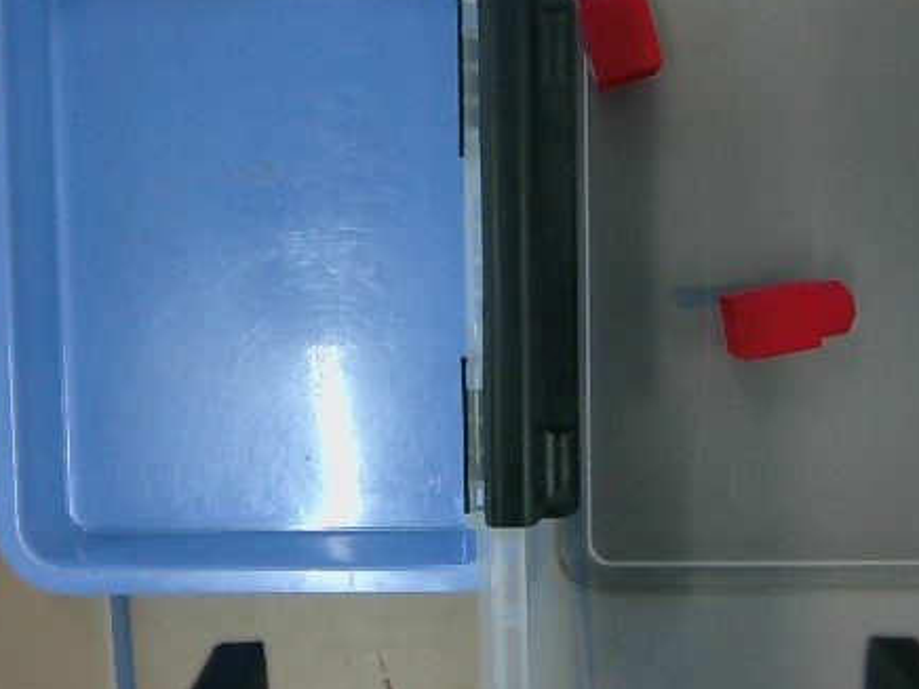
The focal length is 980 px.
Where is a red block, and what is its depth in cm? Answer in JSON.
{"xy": [789, 317], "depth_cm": 45.7}
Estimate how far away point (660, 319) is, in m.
0.493
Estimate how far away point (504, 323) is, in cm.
32.2
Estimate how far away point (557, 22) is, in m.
0.324
